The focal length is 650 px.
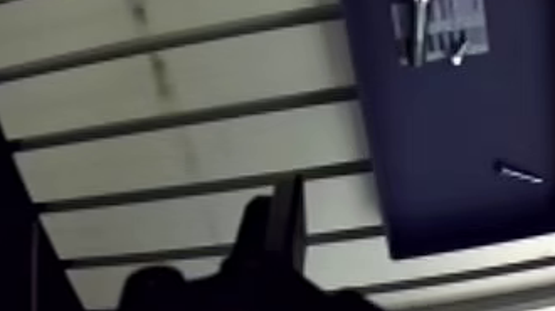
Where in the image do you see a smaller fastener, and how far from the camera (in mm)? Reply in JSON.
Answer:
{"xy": [515, 173], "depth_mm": 375}

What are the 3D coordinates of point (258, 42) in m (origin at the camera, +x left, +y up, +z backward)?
(0.011, 0.064, -0.364)

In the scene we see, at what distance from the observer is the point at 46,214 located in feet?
1.445

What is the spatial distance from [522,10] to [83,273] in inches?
13.85

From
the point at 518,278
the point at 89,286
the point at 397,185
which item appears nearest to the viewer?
the point at 397,185

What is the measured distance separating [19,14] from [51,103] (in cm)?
6.1

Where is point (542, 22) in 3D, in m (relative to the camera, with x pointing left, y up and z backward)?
(-0.147, 0.074, -0.333)

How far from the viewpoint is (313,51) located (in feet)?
1.192

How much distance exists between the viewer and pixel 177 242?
439 millimetres

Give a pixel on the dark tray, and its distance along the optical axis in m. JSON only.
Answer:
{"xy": [547, 46], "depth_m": 0.339}

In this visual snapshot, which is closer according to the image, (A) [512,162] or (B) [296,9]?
(B) [296,9]

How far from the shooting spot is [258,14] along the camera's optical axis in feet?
1.164

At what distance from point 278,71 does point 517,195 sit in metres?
0.169

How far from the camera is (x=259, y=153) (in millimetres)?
398

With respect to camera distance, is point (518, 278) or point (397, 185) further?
point (518, 278)

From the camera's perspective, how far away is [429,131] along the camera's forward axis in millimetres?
373

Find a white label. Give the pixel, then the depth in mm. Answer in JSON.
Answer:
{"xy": [468, 21], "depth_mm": 337}

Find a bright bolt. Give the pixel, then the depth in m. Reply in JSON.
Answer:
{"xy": [419, 19], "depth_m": 0.330}

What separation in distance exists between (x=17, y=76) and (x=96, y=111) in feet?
0.200

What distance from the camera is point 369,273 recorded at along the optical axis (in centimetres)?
43.8

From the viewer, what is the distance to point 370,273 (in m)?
0.436
